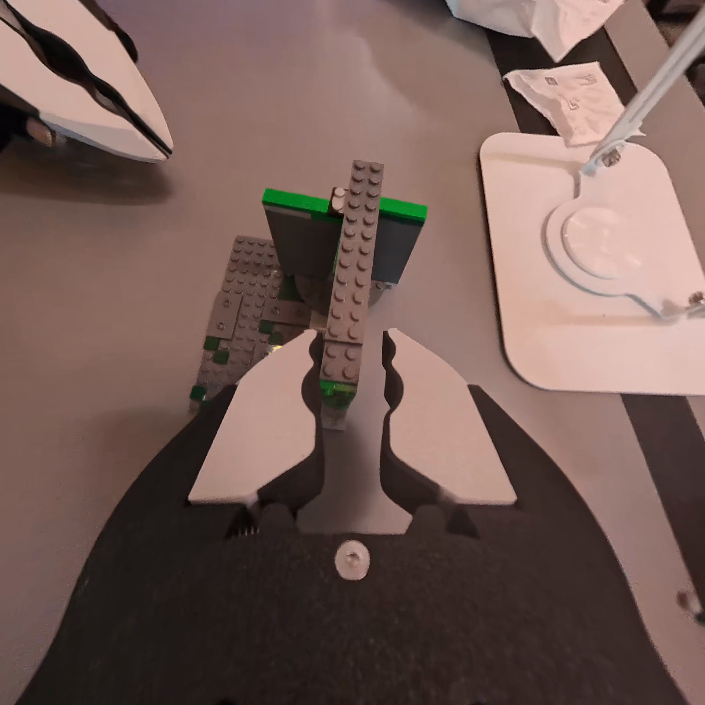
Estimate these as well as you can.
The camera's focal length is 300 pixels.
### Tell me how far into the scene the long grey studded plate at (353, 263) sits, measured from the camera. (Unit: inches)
Measured from the camera, the long grey studded plate at (353, 263) is 5.2 in away.

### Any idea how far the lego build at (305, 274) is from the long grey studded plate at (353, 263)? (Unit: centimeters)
The lego build at (305, 274) and the long grey studded plate at (353, 263) are 7.7 cm apart.

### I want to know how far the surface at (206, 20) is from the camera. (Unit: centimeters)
The camera is separated from the surface at (206, 20) by 28.3 cm.

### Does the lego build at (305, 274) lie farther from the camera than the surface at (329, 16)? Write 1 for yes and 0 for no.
0

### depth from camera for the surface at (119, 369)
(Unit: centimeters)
From where the picture was taken, the surface at (119, 369) is about 18.8 cm away.

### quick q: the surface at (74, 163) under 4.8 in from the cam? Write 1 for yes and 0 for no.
0

